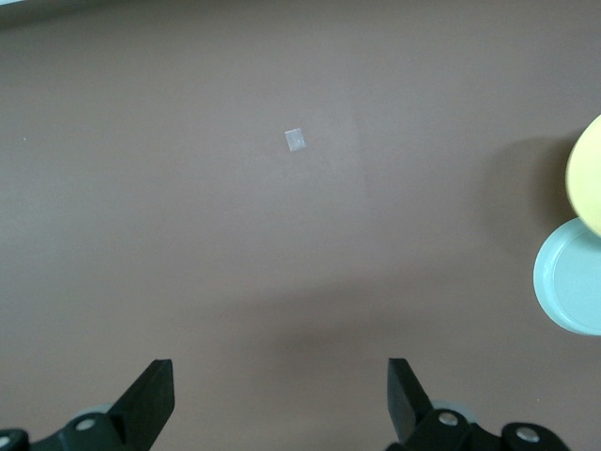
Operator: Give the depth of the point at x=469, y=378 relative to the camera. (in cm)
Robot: 54.7 centimetres.
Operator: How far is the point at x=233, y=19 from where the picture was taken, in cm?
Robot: 52.8 centimetres.
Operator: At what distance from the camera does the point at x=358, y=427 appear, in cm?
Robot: 56.1 centimetres.
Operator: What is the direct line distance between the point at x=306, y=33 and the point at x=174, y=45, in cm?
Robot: 19.7 centimetres.
